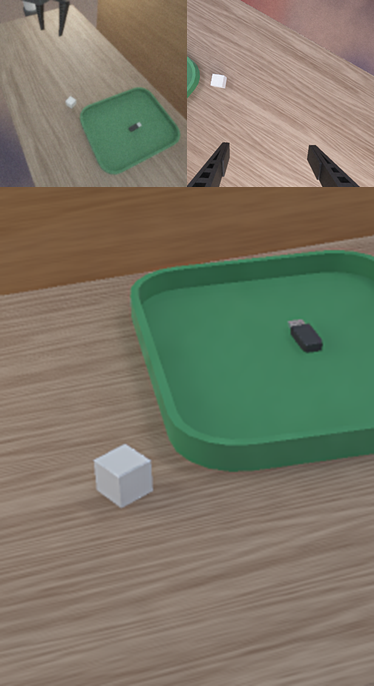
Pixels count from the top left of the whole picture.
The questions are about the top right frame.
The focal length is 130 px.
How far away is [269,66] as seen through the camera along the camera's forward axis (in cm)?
31.7

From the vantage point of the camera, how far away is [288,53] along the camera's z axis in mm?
326

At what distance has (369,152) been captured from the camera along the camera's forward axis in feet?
1.088

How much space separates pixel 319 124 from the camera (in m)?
0.322

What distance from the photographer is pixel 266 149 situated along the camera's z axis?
0.301m

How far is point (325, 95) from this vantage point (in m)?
0.329

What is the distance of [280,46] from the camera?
32.5 centimetres

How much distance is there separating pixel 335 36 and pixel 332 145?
91.9 cm

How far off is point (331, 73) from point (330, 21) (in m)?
0.878

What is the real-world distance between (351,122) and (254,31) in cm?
30.5

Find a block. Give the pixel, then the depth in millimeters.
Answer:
(218, 81), 273 millimeters

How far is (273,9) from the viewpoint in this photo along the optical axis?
0.992 meters

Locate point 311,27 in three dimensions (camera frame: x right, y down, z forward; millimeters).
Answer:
(210, -470, 1017)

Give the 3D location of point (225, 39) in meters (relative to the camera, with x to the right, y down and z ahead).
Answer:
(-0.135, -0.132, 0.308)
